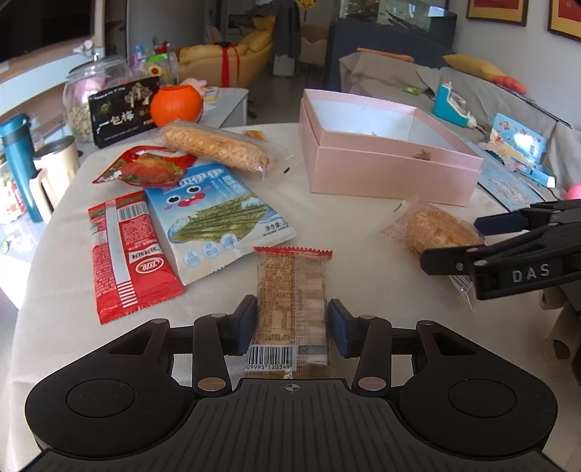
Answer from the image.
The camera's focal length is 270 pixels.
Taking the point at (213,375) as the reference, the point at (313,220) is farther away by 17.4 cm.
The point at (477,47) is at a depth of 123.1 cm.
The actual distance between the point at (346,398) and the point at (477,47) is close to 228.3 cm.
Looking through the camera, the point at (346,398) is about 5.5 cm away.
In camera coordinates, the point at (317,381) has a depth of 6.2 cm.
